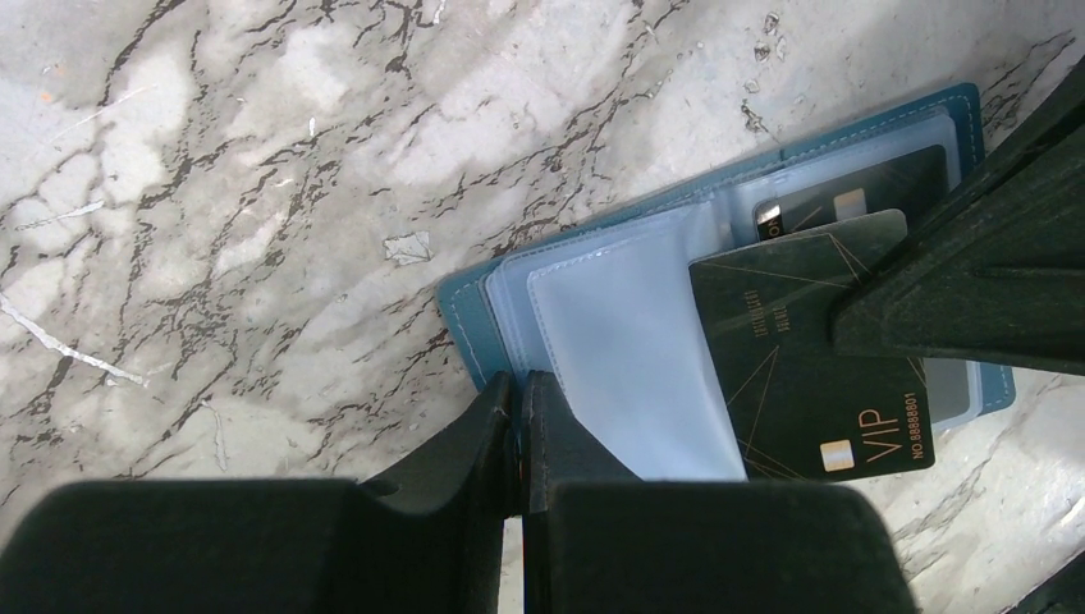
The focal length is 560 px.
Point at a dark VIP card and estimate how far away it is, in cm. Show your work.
Location: (902, 184)
Opposite edges: (760, 239), (946, 177)
Size in pixels = sqrt((946 - 760)**2 + (239 - 177)**2) = 196 px
Physical size ~ 5.0 cm
Depth = focal length * physical size / size in pixels = 560 * 5.0 / 196 = 14.3 cm
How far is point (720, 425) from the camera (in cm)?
16.5
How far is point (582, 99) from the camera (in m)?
0.140
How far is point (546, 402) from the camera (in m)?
0.117
